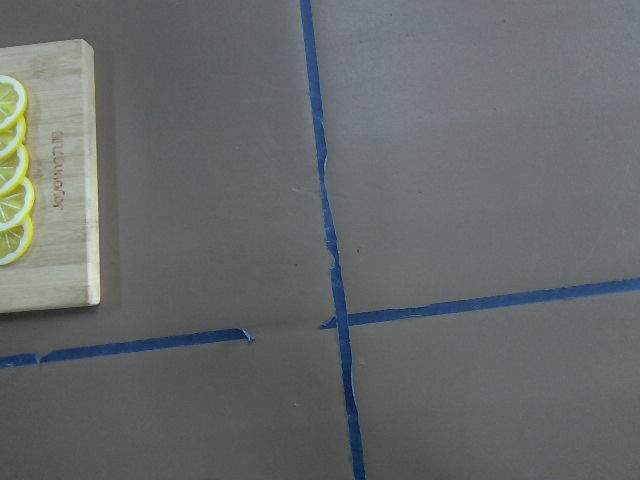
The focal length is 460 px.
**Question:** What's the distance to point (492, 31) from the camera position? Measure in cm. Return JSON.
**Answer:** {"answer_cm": 41.4}

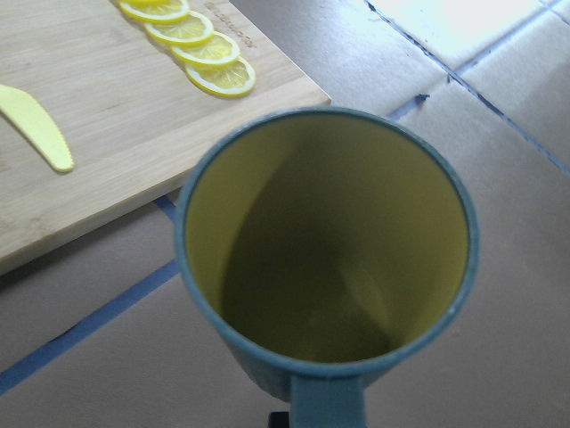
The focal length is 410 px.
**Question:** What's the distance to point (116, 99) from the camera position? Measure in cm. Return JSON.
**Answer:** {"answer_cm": 30.4}

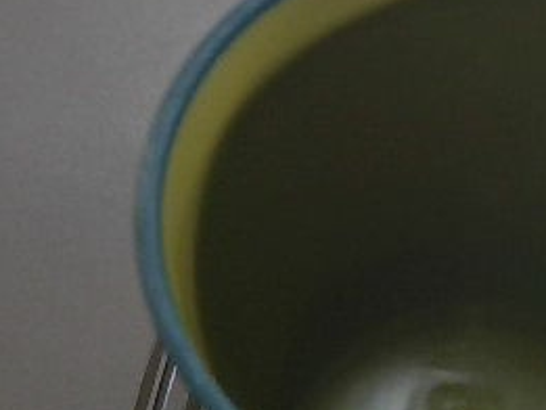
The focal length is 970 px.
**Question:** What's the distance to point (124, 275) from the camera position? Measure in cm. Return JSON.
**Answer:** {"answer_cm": 42.1}

